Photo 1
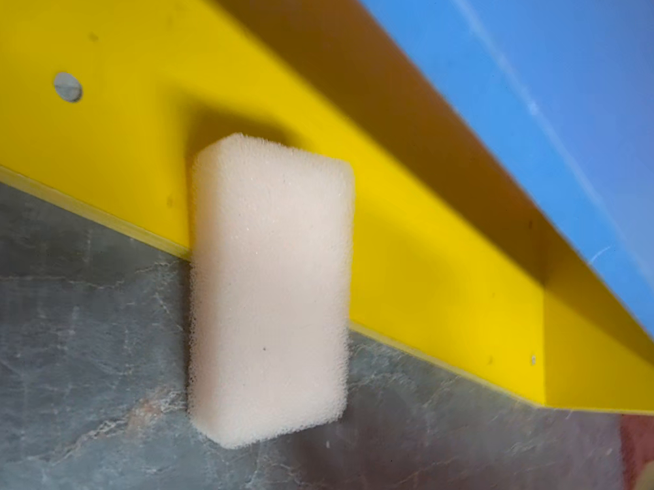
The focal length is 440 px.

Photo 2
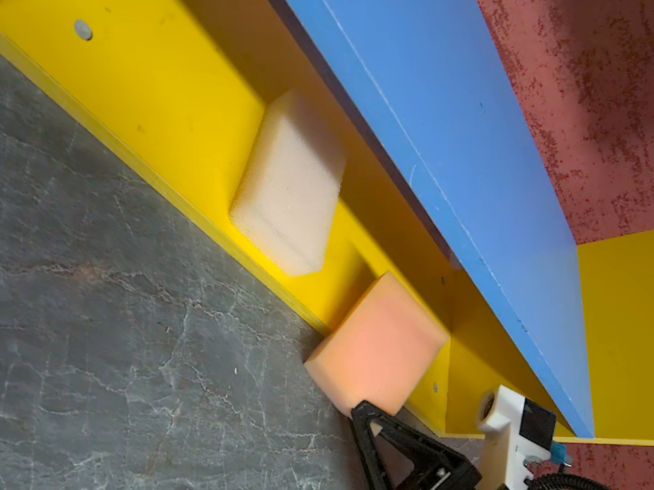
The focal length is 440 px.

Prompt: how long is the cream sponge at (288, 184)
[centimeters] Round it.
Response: 12

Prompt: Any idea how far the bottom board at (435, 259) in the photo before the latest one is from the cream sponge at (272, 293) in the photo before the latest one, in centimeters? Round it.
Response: 18

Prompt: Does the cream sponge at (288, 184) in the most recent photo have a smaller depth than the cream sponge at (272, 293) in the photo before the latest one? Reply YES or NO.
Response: NO

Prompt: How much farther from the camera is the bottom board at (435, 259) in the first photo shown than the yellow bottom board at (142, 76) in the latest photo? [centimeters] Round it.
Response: 6

